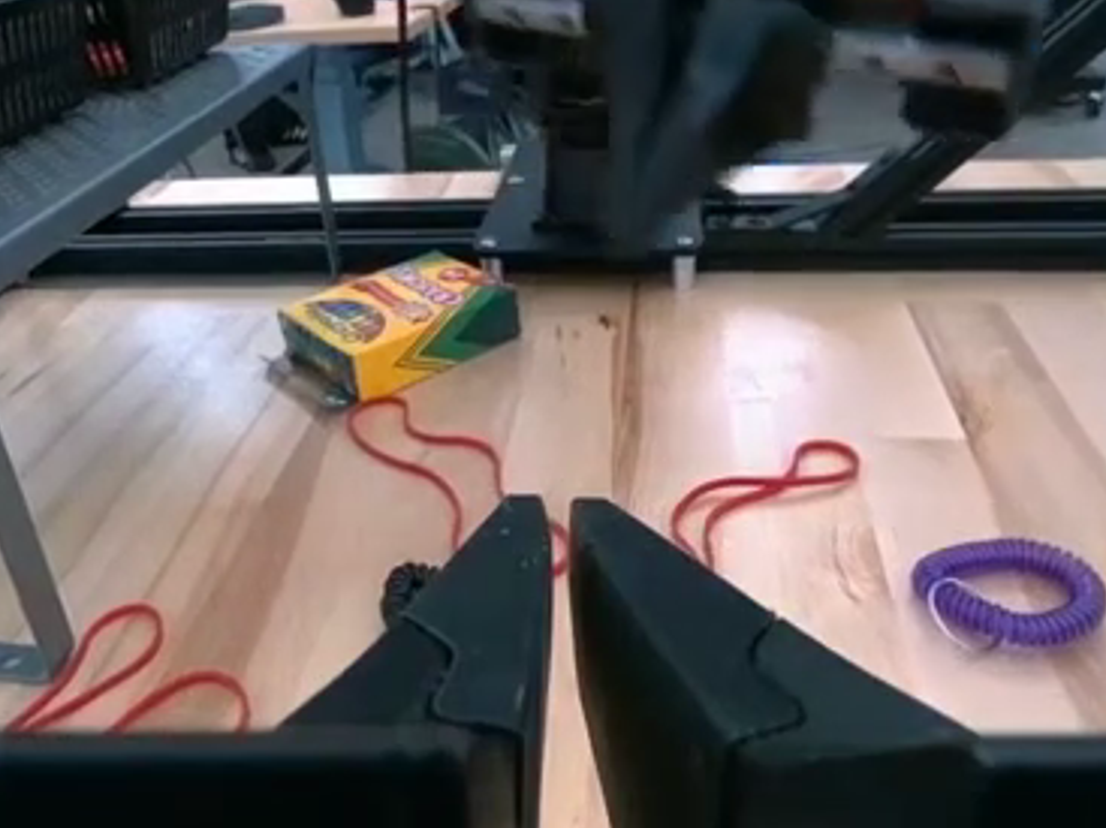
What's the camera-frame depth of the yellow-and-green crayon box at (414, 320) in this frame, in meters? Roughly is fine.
approximately 0.46 m
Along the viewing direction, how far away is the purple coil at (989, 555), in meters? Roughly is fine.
approximately 0.32 m
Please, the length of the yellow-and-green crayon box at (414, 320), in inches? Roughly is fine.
approximately 4 in
